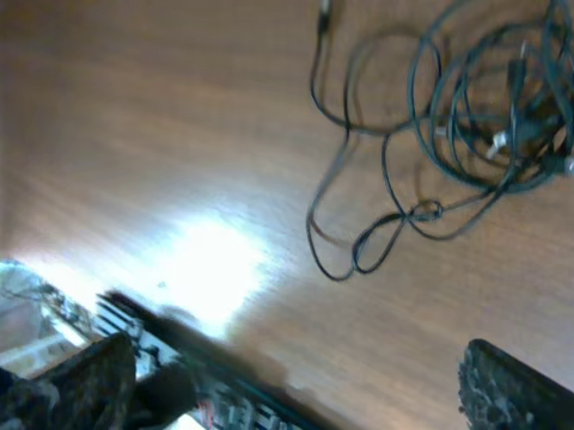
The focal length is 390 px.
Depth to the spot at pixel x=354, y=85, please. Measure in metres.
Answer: 0.331 metres.
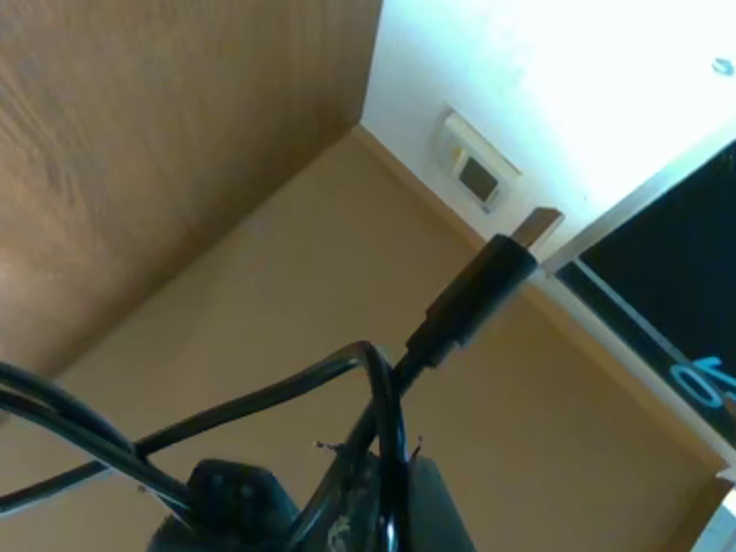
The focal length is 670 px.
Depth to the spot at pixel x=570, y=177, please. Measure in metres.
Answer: 0.755 metres.
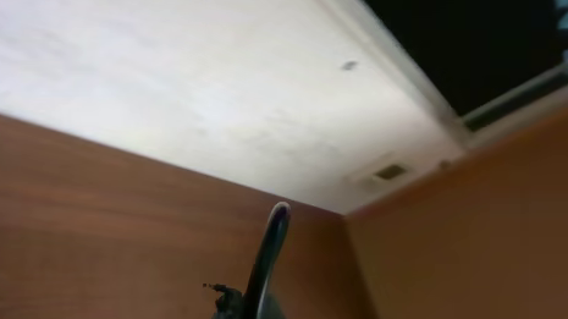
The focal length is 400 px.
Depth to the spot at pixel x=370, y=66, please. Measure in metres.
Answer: 0.601 metres.
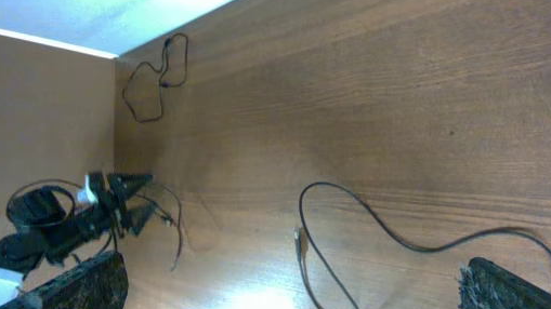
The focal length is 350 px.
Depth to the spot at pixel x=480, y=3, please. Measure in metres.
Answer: 0.409 metres.
